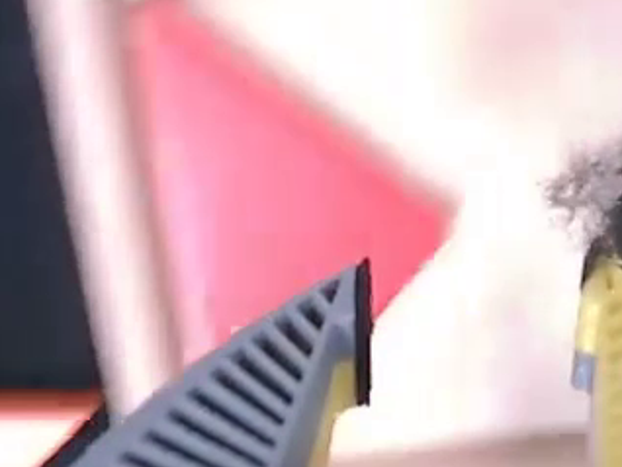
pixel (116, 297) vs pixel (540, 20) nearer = pixel (540, 20)
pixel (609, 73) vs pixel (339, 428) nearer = pixel (609, 73)
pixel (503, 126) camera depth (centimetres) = 15.3
